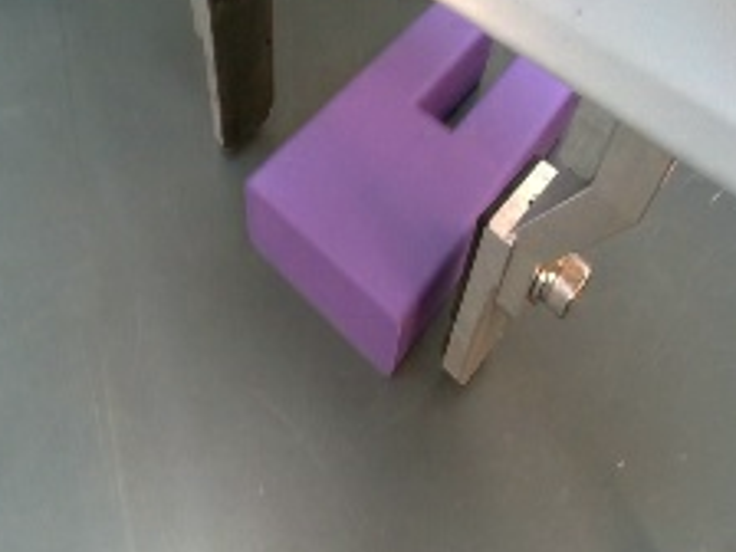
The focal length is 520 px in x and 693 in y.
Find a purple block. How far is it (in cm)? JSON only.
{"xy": [372, 211], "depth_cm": 13.3}
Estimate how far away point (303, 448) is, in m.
0.127
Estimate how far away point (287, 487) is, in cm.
12.2
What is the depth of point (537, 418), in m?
0.131
